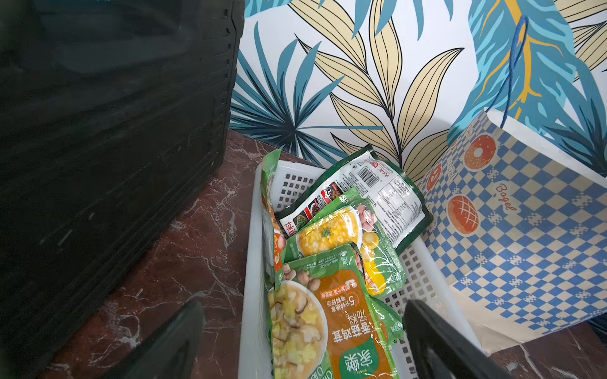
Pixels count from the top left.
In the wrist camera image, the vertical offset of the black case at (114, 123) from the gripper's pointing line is 5.8 cm up.
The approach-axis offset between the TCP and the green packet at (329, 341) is 7.6 cm.
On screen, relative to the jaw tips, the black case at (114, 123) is higher.
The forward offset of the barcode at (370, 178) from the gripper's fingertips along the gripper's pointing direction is 24.8 cm.
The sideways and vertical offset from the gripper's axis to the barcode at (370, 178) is 10.8 cm right and 5.2 cm down.
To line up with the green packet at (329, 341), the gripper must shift right.
